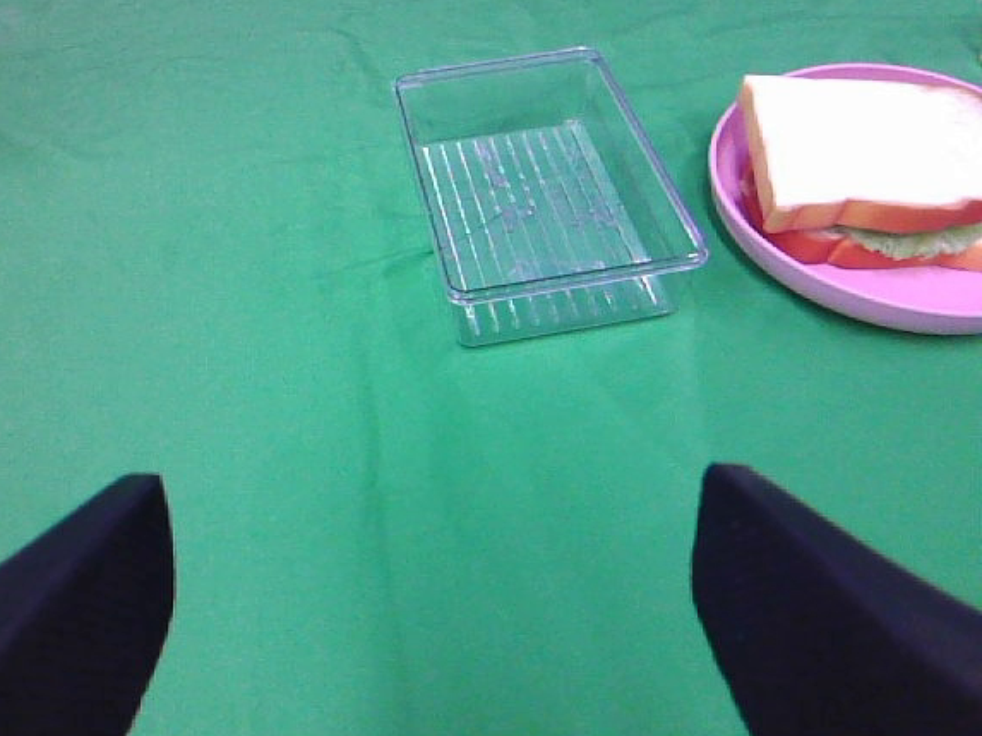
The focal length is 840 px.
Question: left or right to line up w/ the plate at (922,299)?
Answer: From what I can see, right.

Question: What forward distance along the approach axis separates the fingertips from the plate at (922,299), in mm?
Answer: Approx. 321 millimetres.

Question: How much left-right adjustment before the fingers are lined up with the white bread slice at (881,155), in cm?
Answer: Estimate: 24.5 centimetres right.

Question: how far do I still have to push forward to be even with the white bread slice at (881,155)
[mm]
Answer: The white bread slice at (881,155): 349 millimetres.

